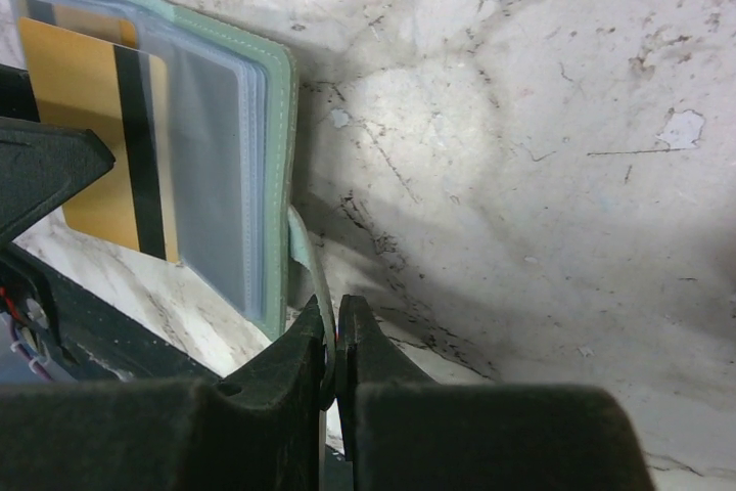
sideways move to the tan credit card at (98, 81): 3.1 inches to the left
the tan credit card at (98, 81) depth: 5.8 inches
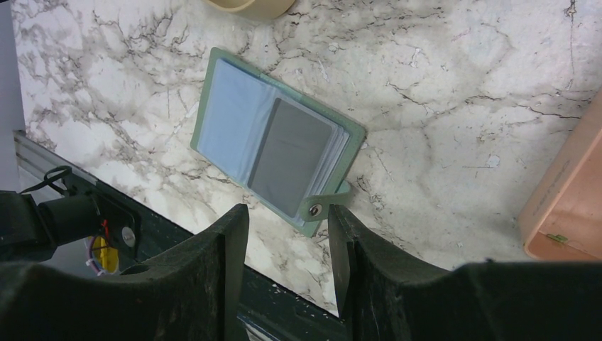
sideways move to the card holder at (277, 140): 0.5 inches to the left
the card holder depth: 10.0 inches
